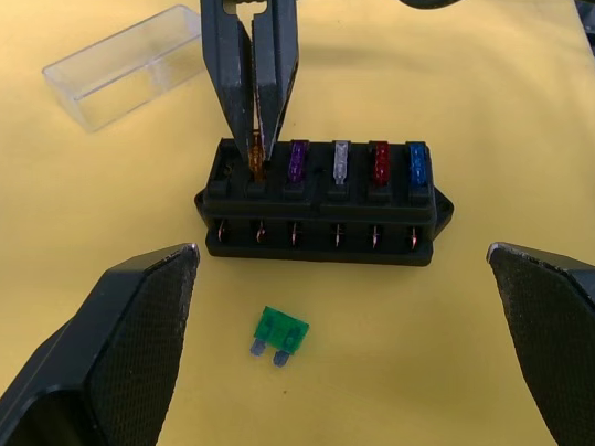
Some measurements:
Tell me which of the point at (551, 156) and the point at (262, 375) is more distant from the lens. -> the point at (551, 156)
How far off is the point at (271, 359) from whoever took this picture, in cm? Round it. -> 17 cm
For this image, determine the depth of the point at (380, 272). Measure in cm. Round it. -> 19 cm
